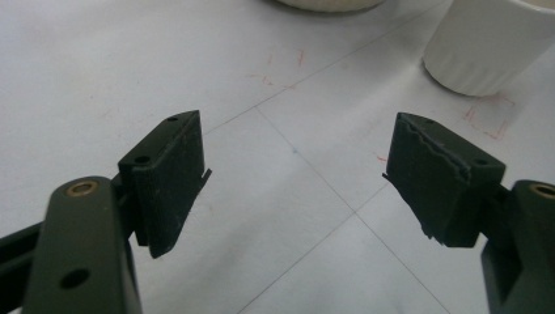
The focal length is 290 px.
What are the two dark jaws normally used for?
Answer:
Gripping and holding objects
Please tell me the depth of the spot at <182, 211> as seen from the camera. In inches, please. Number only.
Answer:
3.6
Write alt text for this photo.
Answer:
Two dark gripper jaws are held open above a white surface marked with thin lines, with pale round-based objects at the top edge.
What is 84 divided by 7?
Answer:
84 divided by 7 is 12.
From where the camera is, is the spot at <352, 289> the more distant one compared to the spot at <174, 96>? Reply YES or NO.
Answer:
NO.
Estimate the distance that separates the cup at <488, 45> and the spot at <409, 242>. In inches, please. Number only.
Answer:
5.0
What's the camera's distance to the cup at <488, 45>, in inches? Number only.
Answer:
6.6
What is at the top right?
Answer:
It is a white cup-like container with ribbing near its base.
